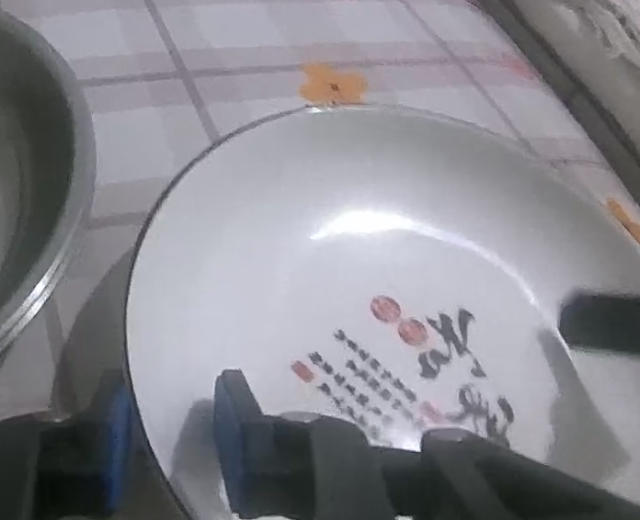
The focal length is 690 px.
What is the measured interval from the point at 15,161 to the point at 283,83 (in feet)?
0.423

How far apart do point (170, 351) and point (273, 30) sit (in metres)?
0.207

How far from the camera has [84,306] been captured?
196 millimetres

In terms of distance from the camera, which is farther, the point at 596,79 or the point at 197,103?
the point at 596,79

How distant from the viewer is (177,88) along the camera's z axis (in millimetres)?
274

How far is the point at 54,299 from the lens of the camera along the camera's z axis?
0.194m

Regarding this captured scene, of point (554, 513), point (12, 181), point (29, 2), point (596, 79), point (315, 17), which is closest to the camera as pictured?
point (554, 513)

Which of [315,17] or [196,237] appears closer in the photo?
[196,237]

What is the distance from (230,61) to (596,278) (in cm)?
18.0

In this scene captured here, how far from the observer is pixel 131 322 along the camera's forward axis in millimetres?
153

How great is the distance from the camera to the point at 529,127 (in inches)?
12.76

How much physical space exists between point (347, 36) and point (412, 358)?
193mm

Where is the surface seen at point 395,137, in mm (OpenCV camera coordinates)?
(26, -40, 226)

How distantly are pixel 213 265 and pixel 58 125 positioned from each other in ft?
0.223

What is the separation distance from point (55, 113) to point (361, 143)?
0.099 meters

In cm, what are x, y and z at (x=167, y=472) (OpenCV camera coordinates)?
(-3.1, 4.5, 13.7)

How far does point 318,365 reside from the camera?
19.1 cm

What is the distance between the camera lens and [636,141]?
0.357 metres

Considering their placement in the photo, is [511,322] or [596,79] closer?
[511,322]

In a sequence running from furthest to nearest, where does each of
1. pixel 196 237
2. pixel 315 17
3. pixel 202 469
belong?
pixel 315 17
pixel 196 237
pixel 202 469

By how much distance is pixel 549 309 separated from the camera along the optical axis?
0.224 m

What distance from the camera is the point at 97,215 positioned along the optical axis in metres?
0.221

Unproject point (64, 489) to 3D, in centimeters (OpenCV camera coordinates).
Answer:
(-3.6, 3.4, 9.1)
